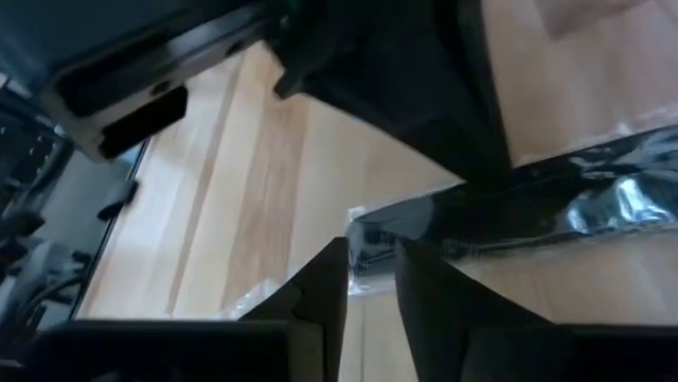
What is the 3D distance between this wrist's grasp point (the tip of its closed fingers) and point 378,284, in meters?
0.025

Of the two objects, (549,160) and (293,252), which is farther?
(293,252)

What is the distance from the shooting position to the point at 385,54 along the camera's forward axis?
10.4cm

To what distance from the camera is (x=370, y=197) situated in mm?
150

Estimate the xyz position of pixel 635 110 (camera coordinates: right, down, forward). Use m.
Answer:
(0.090, -0.025, 0.103)

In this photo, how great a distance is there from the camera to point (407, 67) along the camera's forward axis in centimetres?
10.5

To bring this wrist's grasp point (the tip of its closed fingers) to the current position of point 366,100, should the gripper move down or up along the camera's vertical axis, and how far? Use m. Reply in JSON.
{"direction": "up", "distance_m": 0.049}

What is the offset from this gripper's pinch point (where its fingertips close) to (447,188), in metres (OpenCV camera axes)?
(0.031, -0.020, 0.021)

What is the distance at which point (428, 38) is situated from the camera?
10.1cm

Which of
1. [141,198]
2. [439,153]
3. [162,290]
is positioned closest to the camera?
[439,153]

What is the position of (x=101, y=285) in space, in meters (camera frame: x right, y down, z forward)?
(-0.194, 0.076, 0.278)

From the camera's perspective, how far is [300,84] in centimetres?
11.6

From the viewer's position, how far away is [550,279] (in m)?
0.097

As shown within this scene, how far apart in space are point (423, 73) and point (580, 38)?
6.8 centimetres

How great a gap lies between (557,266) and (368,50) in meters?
0.084

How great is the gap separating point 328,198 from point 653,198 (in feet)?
0.380

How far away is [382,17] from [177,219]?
0.213 meters

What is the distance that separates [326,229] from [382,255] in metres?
0.033

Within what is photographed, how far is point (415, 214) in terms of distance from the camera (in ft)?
0.437

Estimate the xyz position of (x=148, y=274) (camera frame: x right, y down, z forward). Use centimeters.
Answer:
(-13.3, 5.7, 23.8)

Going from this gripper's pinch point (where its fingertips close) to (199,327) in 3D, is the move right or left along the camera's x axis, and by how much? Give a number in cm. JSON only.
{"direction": "left", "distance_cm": 2.5}

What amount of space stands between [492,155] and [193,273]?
17.6 cm

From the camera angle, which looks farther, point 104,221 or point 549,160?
point 104,221

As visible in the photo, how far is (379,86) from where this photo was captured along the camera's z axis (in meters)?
0.110

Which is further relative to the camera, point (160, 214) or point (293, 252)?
point (160, 214)

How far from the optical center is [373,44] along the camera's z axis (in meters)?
0.102

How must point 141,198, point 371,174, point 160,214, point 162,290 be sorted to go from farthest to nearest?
point 141,198 → point 160,214 → point 162,290 → point 371,174
